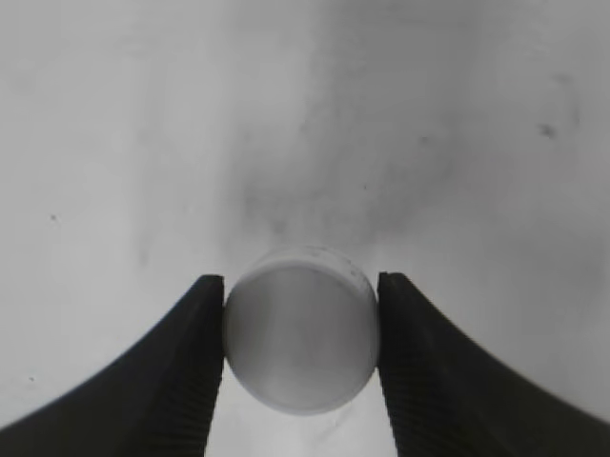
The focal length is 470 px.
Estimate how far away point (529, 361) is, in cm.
14.2
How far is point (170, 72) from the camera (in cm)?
13.9
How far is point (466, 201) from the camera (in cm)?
13.7
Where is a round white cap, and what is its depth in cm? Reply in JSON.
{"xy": [302, 328], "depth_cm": 10.4}
